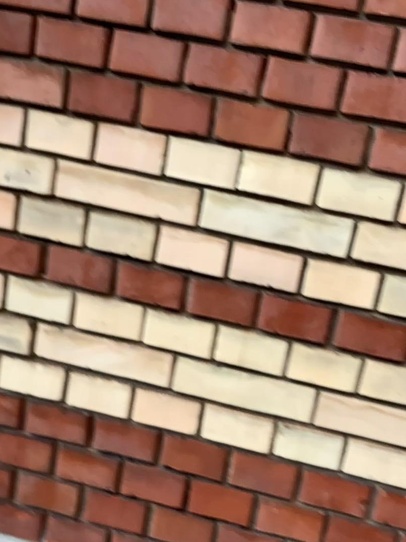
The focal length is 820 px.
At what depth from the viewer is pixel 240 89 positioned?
129 cm

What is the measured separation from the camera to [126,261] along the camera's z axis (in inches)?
53.7

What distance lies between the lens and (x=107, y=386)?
1409 mm

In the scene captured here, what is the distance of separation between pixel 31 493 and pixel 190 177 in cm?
65

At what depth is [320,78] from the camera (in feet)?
4.13

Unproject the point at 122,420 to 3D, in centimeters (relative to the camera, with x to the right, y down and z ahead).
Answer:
(-14, 26, 141)

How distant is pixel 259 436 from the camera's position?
137cm

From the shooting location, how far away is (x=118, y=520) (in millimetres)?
1448

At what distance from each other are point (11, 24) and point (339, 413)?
32.4 inches

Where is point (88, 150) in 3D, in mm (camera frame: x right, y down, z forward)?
(-187, -195, 1353)

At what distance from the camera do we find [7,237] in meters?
1.41

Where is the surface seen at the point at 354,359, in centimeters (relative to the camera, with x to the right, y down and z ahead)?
(25, 14, 131)

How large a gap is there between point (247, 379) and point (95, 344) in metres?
0.27

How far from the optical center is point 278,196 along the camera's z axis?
4.25 ft

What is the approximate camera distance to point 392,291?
4.21ft
